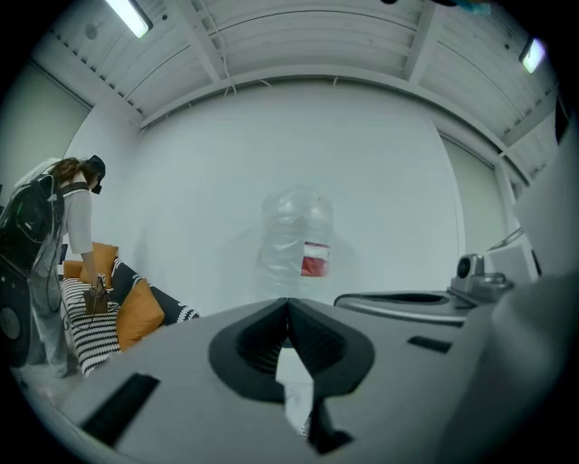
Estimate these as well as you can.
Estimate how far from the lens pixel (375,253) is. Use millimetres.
604

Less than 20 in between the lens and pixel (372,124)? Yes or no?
no

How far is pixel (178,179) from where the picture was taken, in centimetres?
91.0

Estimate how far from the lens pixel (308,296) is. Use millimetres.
372

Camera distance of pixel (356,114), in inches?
30.8

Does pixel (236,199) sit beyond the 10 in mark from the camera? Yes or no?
yes

